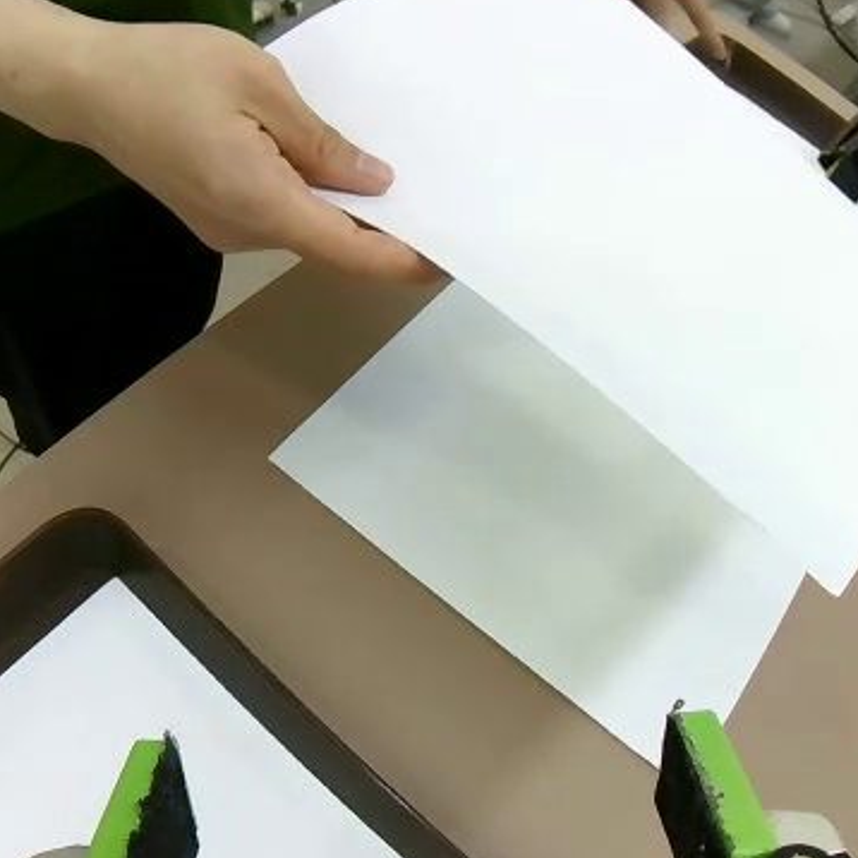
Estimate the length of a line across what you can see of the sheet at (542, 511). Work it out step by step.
Real size ≈ 29.5 cm
Endpoints: (364, 369), (749, 678)
Size in the image = sqrt((749 - 364)^2 + (678 - 369)^2) = 494 px
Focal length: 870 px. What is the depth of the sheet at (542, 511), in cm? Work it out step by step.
Depth = focal length * real size / size in the image = 870 * 29.5 / 494 = 52.0 cm
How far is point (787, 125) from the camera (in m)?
0.705
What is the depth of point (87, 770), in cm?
38.9
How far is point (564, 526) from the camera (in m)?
0.492
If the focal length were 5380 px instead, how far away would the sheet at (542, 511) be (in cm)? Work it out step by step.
Depth = focal length * real size / size in the image = 5380 * 29.5 / 494 = 321.3 cm
